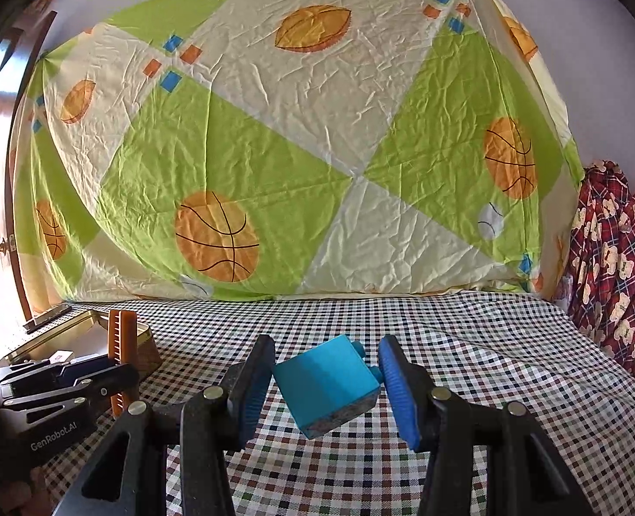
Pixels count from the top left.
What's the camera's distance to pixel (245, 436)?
About 2.6 inches from the camera.
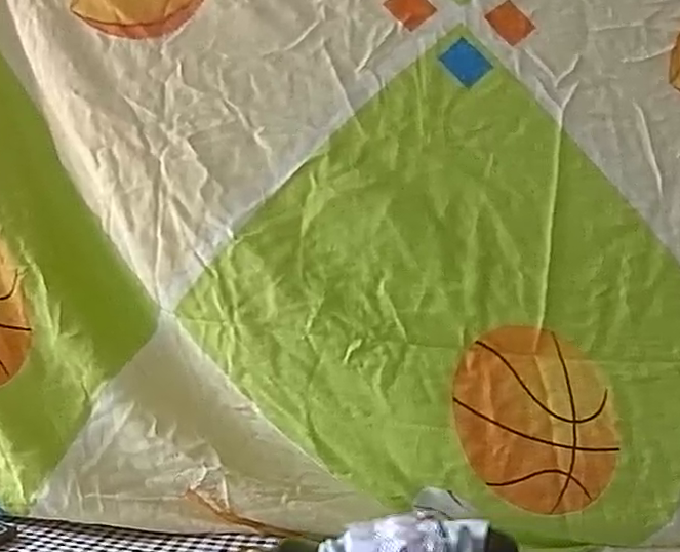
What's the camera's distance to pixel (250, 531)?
About 20.3 inches from the camera.
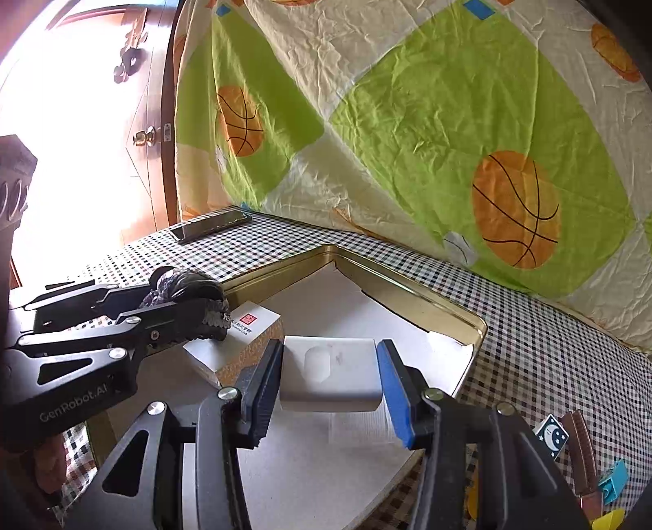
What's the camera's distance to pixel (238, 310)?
About 8.0 inches from the camera.
